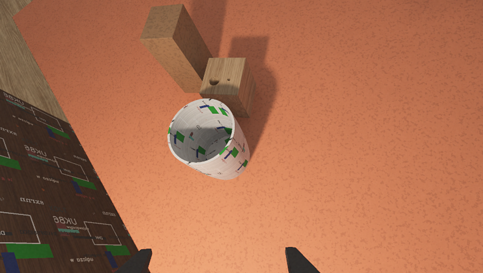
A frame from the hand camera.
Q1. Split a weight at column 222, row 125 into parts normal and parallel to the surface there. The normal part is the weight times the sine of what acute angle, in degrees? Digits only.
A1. 5

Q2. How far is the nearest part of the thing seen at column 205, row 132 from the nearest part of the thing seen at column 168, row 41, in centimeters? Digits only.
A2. 9

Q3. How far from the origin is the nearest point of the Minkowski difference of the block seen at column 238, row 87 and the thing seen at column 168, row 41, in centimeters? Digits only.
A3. 2

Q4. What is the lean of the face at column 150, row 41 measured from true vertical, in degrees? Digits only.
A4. 2

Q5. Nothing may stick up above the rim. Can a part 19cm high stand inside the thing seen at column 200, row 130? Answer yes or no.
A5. no

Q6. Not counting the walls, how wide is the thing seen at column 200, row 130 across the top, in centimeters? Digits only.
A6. 9

